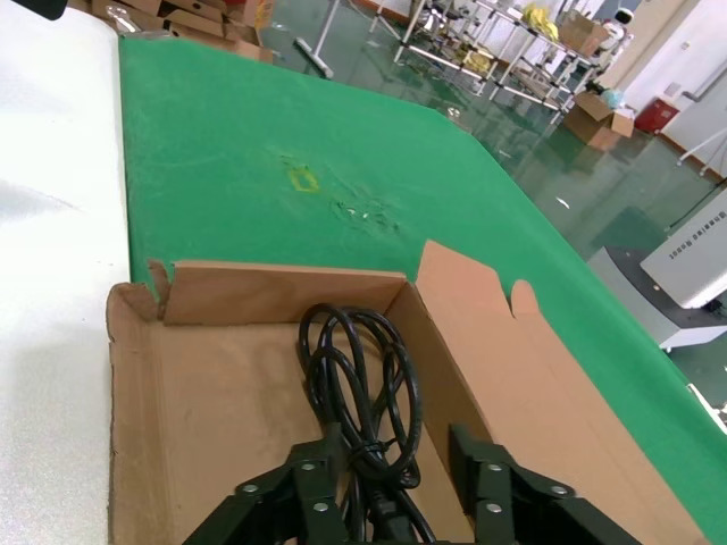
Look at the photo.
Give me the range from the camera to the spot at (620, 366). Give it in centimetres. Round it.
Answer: 49
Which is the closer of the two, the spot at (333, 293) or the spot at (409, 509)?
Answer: spot at (409, 509)
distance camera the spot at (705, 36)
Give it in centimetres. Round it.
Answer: 524
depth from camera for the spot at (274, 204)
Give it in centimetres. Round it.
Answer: 43
